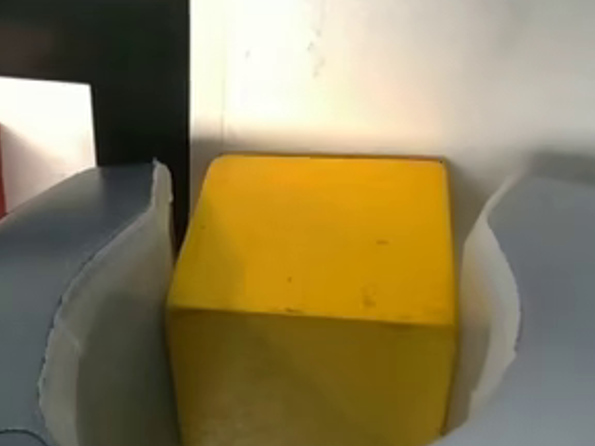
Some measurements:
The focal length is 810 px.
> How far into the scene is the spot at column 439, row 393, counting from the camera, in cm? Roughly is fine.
~11 cm.
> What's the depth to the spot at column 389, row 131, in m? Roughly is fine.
~0.14 m.
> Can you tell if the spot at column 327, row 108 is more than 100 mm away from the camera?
Yes.
